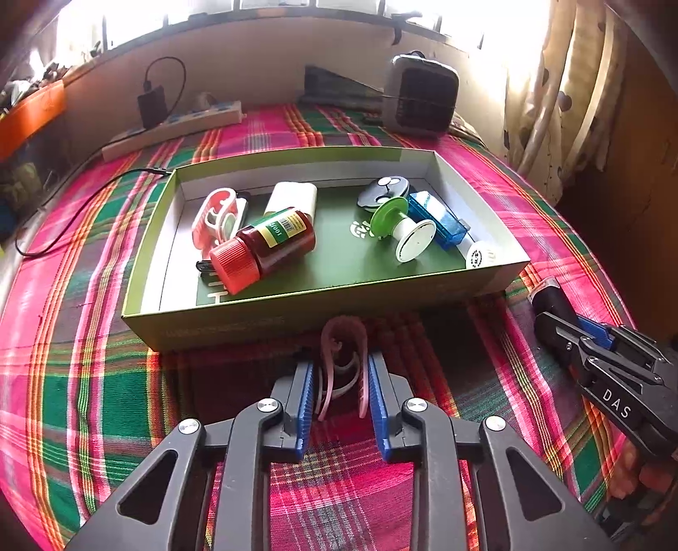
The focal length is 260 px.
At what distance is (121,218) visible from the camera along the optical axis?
0.594 feet

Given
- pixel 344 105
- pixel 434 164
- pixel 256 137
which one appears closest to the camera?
pixel 434 164

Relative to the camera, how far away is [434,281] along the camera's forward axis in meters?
0.126

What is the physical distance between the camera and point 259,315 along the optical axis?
0.110 metres

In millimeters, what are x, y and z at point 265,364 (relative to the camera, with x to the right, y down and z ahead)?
(-36, 38, 124)

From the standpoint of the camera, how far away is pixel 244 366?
0.121 metres

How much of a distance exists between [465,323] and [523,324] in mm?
54

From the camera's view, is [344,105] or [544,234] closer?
[544,234]

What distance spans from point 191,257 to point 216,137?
24.6 centimetres

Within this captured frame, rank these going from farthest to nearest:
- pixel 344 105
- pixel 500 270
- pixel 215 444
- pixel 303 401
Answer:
pixel 344 105, pixel 500 270, pixel 303 401, pixel 215 444

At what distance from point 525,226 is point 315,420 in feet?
0.934

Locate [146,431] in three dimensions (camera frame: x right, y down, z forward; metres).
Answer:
(-0.098, 0.073, 0.091)

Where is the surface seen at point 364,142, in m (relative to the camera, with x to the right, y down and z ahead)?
(0.033, -0.187, 0.298)

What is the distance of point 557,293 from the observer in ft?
0.462

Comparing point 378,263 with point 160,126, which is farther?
point 160,126

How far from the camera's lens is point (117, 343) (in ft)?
0.376

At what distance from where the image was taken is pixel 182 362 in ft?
0.383

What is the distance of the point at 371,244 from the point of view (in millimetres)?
179

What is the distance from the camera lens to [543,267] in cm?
19.5

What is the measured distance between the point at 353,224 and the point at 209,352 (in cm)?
13.1

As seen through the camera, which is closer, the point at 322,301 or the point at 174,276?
the point at 322,301

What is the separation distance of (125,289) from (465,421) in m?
0.208

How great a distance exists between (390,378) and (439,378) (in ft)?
0.165
